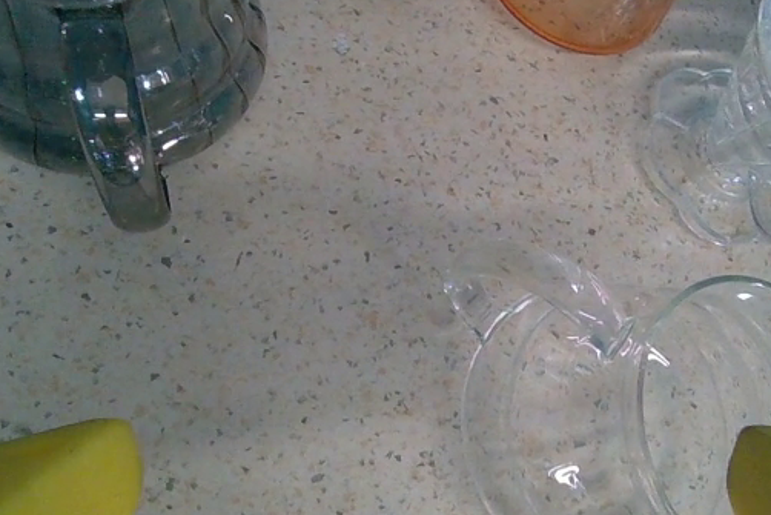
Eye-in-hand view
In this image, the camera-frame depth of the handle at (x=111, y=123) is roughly 14 centimetres.
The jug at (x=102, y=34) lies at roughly 14 centimetres from the camera.
